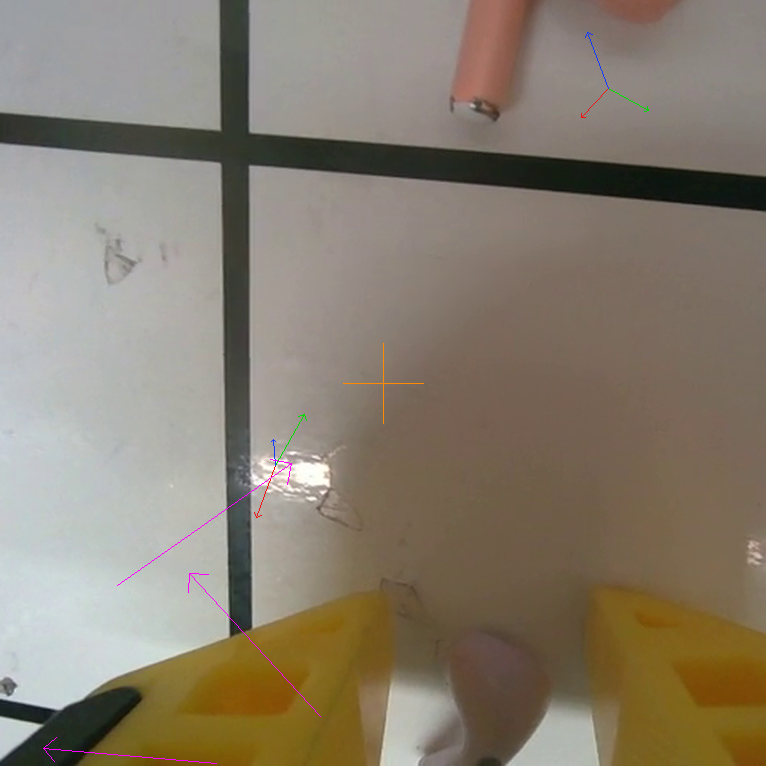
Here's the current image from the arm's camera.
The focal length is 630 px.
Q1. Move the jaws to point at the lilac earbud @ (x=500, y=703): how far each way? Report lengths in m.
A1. Right by 0.002 metres, down by 0.009 metres.

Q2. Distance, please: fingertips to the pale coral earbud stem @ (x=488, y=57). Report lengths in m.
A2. About 0.076 metres.

